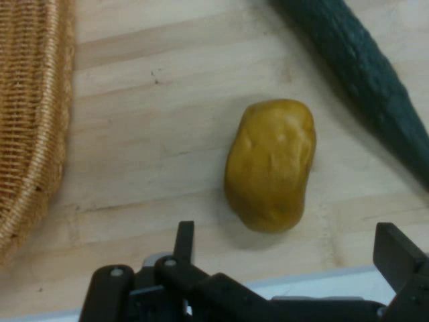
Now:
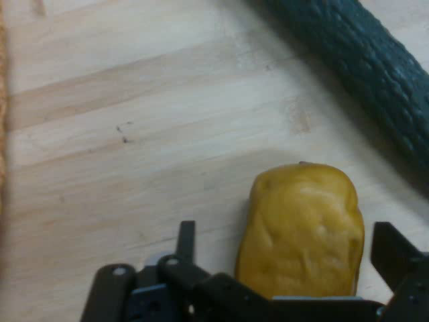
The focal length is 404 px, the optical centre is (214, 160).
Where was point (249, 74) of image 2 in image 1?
[251, 38]
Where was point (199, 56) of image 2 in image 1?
[215, 22]
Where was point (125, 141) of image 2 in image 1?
[156, 82]
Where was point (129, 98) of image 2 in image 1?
[161, 51]
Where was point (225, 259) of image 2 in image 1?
[222, 169]
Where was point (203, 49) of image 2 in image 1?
[218, 18]
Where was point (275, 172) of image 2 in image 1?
[259, 103]
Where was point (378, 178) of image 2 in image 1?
[337, 118]
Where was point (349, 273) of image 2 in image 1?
[299, 167]
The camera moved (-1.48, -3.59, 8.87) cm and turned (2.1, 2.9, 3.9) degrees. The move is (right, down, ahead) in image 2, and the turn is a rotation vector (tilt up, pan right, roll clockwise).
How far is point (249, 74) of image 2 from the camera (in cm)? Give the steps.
In image 1: (251, 38)
Lens distortion: small
Without the rotation = (251, 38) rotated by (-2.1, -2.9, -3.9) degrees = (222, 53)
Parallax in x = 222 - 249 = -27 px
Pixels from centre = 222 - 214 = 8 px
Depth = (focal length * move right - pixels from centre * move ahead) / parallax = (404 * (-1.48) - 8 * 8.87) / (-27) = (-597.92 - 70.96) / (-27) = -668.88 / (-27) = 24.8 cm
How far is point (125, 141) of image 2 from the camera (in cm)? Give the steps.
In image 1: (156, 82)
Lens distortion: small
Without the rotation = (156, 82) rotated by (-2.1, -2.9, -3.9) degrees = (131, 101)
Parallax in y = 101 - 141 = -40 px
Pixels from centre = 101 - 160 = -59 px
Depth = (focal length * move down - pixels from centre * move ahead) / parallax = (404 * (-3.59) - (-59) * 8.87) / (-40) = (-1450.36 - (-523.33)) / (-40) = -927.03 / (-40) = 23.2 cm
